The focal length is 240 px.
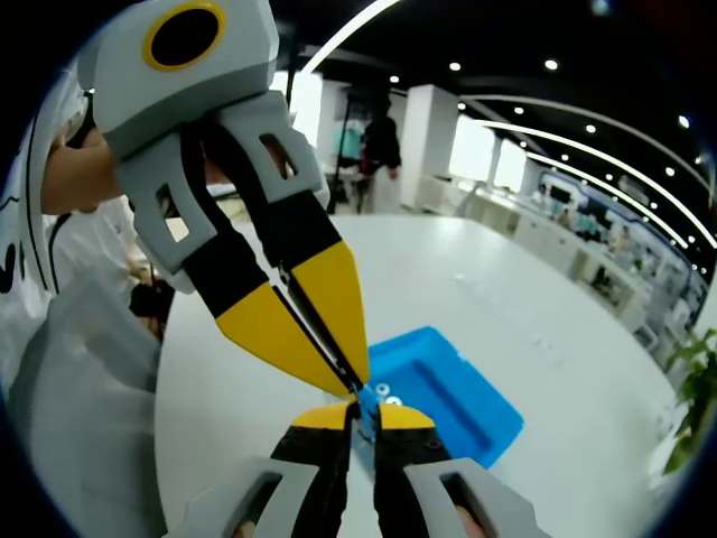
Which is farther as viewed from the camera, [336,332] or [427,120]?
[427,120]

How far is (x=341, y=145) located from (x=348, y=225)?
3.927ft

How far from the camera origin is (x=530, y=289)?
533 mm

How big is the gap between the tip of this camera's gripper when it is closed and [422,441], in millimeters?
61

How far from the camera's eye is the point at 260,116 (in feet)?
0.23

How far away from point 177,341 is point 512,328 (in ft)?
1.85

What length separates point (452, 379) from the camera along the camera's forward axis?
0.831 feet

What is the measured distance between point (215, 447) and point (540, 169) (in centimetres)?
672.8

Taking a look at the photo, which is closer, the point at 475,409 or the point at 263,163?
the point at 263,163

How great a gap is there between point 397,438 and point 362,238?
0.60m

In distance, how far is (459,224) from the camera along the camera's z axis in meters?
0.95

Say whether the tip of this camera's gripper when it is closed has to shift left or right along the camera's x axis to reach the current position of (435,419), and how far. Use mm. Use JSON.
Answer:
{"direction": "right", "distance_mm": 78}

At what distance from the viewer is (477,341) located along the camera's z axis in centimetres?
34.8

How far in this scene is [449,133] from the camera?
308.8cm

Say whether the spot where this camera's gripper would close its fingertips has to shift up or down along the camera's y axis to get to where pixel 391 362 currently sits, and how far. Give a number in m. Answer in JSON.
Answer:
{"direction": "down", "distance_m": 0.029}

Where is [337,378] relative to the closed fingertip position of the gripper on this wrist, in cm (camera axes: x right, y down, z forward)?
(-1.2, -3.1, -5.1)

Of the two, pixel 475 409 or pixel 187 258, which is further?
pixel 475 409

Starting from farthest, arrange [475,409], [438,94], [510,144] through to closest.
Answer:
[510,144] → [438,94] → [475,409]

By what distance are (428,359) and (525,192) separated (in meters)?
6.25

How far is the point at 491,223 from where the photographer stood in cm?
263.0

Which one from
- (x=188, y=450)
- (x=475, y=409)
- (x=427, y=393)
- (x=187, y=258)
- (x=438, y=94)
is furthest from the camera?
(x=438, y=94)

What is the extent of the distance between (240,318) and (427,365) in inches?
10.62

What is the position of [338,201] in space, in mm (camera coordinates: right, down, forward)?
(-216, -811, 2157)

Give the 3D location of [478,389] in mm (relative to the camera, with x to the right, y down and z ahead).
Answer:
(129, 114, 220)

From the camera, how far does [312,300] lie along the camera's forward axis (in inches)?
2.85

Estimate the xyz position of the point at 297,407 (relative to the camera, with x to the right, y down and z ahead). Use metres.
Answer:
(-0.069, 0.130, 0.224)

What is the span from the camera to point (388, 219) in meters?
0.83
